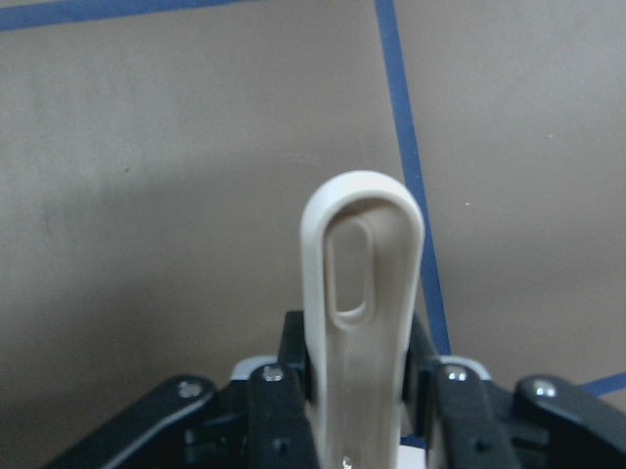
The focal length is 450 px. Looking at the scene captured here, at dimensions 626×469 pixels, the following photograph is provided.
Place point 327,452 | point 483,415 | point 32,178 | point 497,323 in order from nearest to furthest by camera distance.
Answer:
point 483,415
point 327,452
point 32,178
point 497,323

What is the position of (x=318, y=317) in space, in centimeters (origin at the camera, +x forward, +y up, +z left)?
(12.9, -2.4, 0.0)

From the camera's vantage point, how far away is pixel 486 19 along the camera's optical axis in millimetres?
234

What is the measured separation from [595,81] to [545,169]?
0.057 meters

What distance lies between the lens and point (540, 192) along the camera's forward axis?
24.1 cm

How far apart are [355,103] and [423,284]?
9.9cm

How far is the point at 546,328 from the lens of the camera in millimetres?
244

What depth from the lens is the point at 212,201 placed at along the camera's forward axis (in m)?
0.214

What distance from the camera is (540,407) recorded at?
9.9 centimetres

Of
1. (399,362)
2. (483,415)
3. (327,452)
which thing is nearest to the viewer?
(483,415)

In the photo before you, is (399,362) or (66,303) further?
(66,303)

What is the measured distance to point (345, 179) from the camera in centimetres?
12.6

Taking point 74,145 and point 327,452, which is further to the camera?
point 74,145

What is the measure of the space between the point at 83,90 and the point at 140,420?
0.550 feet

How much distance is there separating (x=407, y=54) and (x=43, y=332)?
218 millimetres

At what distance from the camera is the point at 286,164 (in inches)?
8.63

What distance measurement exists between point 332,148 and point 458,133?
0.219ft

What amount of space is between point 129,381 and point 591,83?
0.282 m

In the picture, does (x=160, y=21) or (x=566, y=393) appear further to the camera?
(x=160, y=21)

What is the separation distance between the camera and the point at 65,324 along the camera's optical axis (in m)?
0.205

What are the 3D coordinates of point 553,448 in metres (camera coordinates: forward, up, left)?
(0.099, -0.048, -0.052)

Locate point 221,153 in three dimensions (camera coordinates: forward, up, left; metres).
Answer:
(0.214, 0.038, 0.045)

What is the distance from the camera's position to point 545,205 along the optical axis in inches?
9.52
